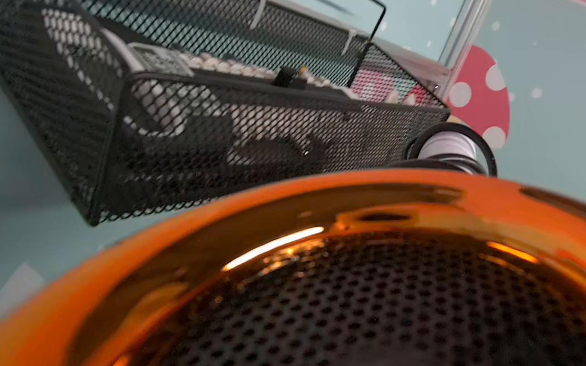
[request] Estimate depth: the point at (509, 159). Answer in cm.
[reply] The camera is 66 cm from the point at (509, 159).
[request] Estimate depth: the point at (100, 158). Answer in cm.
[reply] The camera is 20 cm from the point at (100, 158).
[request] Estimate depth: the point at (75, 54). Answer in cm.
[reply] The camera is 22 cm from the point at (75, 54).
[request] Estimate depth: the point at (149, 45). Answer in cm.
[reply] The camera is 29 cm from the point at (149, 45).
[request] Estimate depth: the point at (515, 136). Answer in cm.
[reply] The camera is 65 cm from the point at (515, 136).
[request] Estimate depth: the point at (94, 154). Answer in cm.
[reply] The camera is 21 cm from the point at (94, 154).
